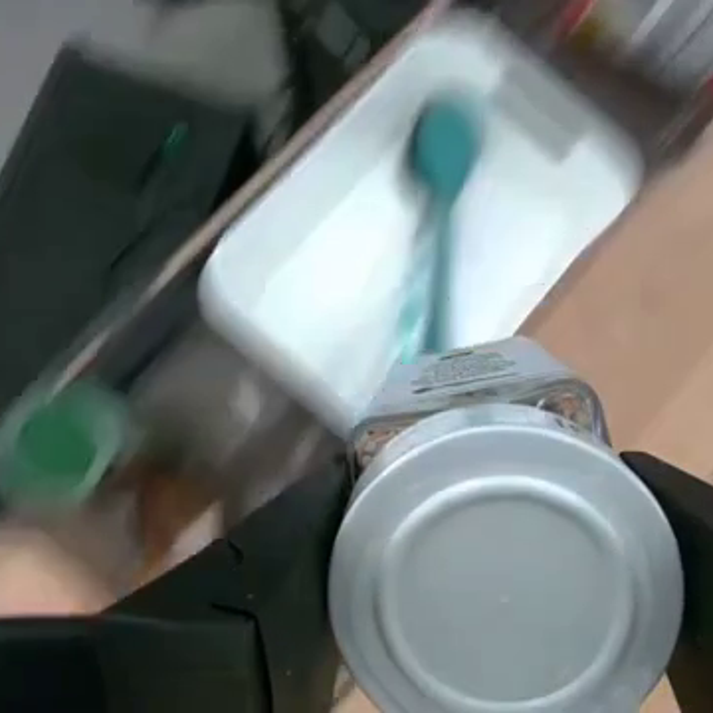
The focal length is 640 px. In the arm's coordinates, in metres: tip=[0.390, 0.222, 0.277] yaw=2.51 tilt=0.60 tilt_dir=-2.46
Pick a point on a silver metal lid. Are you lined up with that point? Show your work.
Silver metal lid: at (504, 575)
Where the gripper would land if lowered vertically: (482, 474)
Offset right in the image ~ -0.006 m, ignoring height (the point only appears right of the landing spot because of the viewpoint)
Offset up in the image ~ -0.013 m
Image right, in the arm's axes = (cos(yaw), sin(yaw)) = (cos(2.51), sin(2.51)) = (-0.807, 0.590)
Image up, in the arm's axes = (-sin(yaw), cos(yaw)) = (-0.590, -0.807)
Move = offset right * image right + offset up * image up = -0.006 * (-0.807, 0.590) + (-0.013) * (-0.590, -0.807) = (0.013, 0.007) m
New position = tip + move = (0.390, 0.222) + (0.013, 0.007) = (0.403, 0.229) m
Distance to move = sqrt(0.013**2 + 0.007**2) = 0.015 m
Lined up (within 0.02 m)? 0.015 < 0.02, so yes
